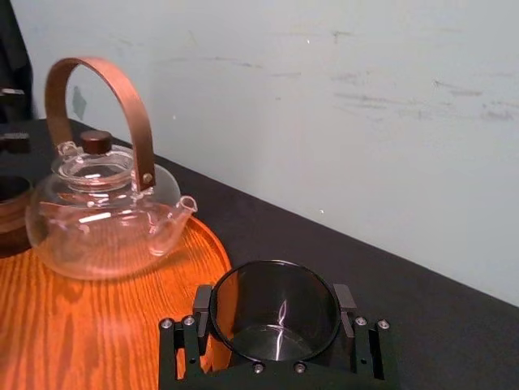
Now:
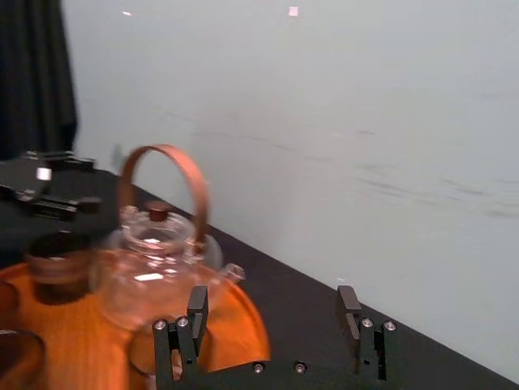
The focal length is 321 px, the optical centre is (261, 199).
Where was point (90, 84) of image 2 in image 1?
[32, 16]
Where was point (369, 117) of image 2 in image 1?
[346, 13]
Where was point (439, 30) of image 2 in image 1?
out of view
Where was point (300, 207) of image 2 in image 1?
[274, 135]
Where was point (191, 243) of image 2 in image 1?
[137, 175]
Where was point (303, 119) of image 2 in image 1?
[270, 26]
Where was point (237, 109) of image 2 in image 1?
[195, 25]
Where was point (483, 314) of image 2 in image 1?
[476, 234]
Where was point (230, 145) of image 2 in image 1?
[192, 71]
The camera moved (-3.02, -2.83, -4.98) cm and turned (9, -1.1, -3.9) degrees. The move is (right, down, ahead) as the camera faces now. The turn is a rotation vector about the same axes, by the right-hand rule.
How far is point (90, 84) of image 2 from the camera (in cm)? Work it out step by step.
Match in image 1: (32, 16)
Lens distortion: small
With the camera's turn undone = (32, 16) rotated by (-9, 1.1, 3.9) degrees = (68, 66)
Parallax in x = 68 - 90 = -22 px
Pixels from centre = 68 - 261 = -193 px
Depth = (focal length × move right - pixels from centre × move ahead) / parallax = (321 × (-3.02) - (-193) × (-4.98)) / (-22) = (-969.42 - 961.14) / (-22) = -1930.56 / (-22) = 87.8 cm
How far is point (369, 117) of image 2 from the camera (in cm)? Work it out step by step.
Match in image 1: (346, 13)
Lens distortion: small
With the camera's turn undone = (346, 13) rotated by (-9, 1.1, 3.9) degrees = (356, 80)
Parallax in y = 80 - 117 = -37 px
Pixels from centre = 80 - 199 = -119 px
Depth = (focal length × move down - pixels from centre × move ahead) / parallax = (321 × (-2.83) - (-119) × (-4.98)) / (-37) = (-908.43 - 592.62) / (-37) = -1501.05 / (-37) = 40.6 cm
